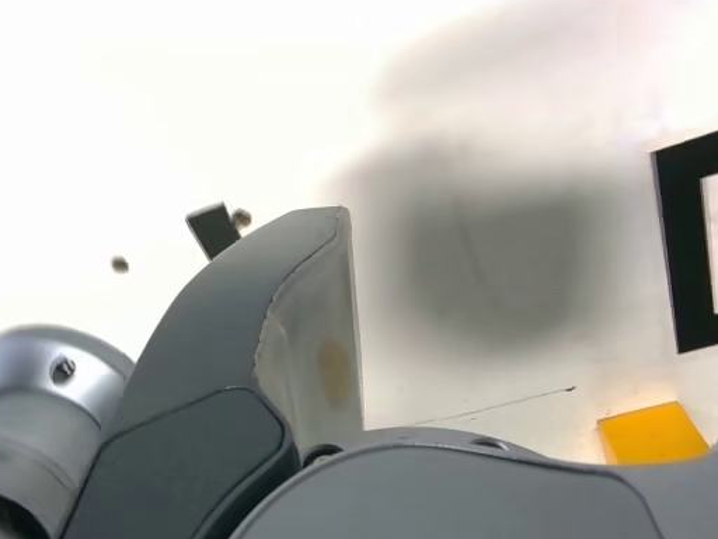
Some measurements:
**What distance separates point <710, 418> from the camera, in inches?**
11.3

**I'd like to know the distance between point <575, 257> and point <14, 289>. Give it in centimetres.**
26.3

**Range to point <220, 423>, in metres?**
0.070

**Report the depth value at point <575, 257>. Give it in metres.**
0.243

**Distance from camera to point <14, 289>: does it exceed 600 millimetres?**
No.

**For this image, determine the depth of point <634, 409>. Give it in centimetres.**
28.5

